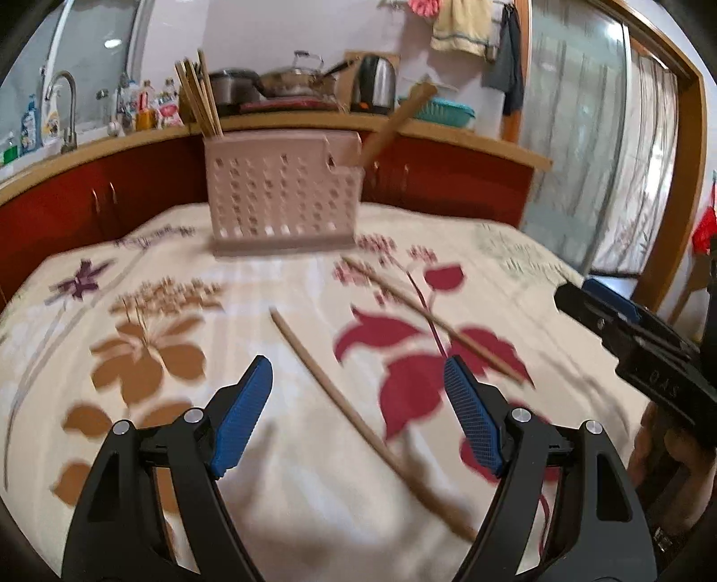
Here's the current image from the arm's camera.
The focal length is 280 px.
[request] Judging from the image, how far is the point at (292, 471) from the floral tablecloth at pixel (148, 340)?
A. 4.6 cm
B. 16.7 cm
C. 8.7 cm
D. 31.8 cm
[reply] B
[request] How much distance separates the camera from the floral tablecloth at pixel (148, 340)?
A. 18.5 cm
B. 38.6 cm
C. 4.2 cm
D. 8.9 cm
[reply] A
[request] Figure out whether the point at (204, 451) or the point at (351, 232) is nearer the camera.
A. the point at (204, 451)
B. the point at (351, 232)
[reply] A
